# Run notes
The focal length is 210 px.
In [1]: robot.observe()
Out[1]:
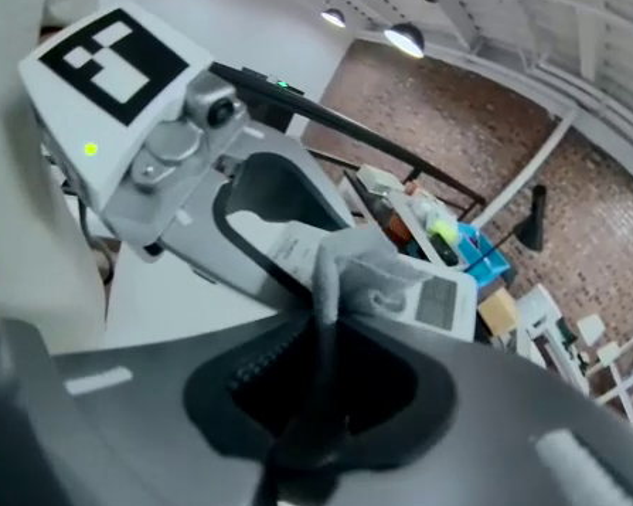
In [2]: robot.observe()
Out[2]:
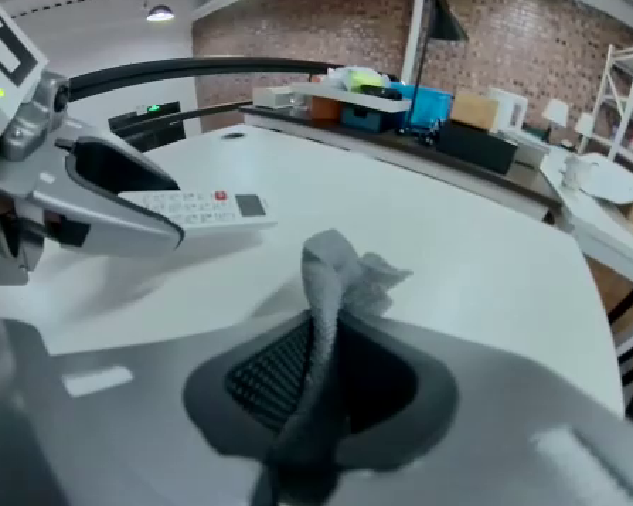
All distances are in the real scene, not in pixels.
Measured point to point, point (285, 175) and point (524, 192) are fifty-five centimetres apart.
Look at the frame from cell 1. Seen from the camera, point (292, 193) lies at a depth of fifteen centimetres.
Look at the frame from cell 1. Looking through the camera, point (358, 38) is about three hundred eighty-three centimetres away.
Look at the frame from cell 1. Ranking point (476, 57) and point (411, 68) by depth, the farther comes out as point (411, 68).
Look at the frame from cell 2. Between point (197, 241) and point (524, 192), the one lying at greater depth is point (524, 192).
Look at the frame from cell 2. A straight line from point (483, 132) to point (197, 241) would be sixty-two centimetres long.
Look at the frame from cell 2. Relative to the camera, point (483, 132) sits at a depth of thirty-eight centimetres.
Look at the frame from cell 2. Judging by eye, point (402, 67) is one hundred sixty-seven centimetres from the camera.
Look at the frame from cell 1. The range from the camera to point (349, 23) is three hundred fifty-four centimetres.
